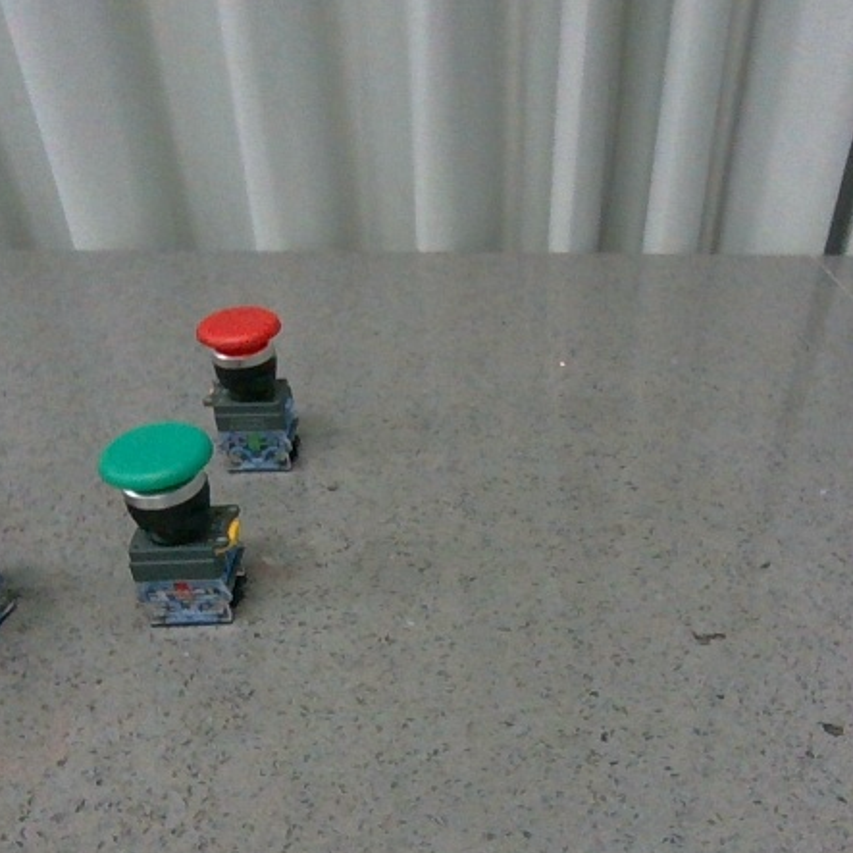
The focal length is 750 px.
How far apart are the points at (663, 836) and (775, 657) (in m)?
0.09
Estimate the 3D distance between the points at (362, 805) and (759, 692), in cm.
14.6
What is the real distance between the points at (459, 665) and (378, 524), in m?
0.09
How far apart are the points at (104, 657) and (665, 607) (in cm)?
22.1
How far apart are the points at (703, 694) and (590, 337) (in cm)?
29.8
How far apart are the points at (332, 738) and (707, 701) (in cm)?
13.4
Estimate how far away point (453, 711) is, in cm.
26.8
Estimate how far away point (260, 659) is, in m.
0.29
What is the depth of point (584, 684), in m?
0.28
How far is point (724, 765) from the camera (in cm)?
25.1
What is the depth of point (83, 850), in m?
0.23
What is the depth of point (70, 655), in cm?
28.7
